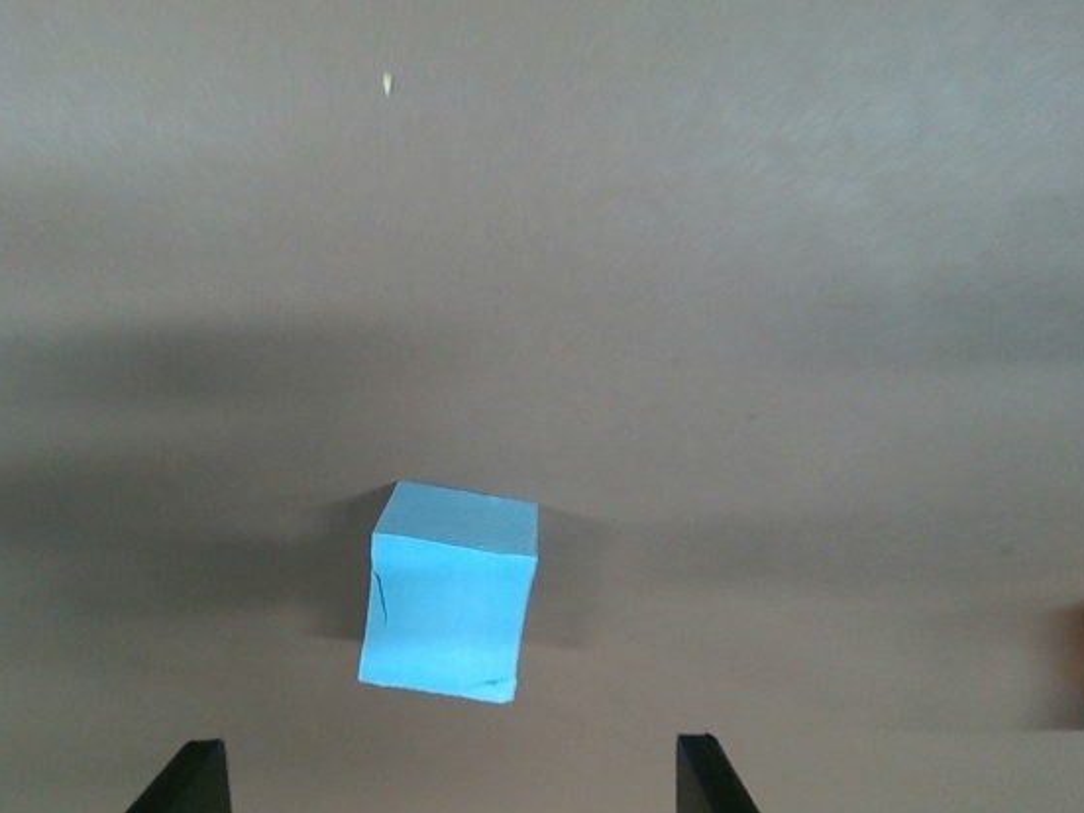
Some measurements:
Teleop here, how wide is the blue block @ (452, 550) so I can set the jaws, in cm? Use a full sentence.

The width of the blue block @ (452, 550) is 5.5 cm.

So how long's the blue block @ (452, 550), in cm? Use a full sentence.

Taking its longest dimension, the blue block @ (452, 550) measures about 8.1 cm.

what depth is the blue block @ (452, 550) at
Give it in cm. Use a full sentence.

Looking through the camera, the blue block @ (452, 550) is about 26.3 cm away.

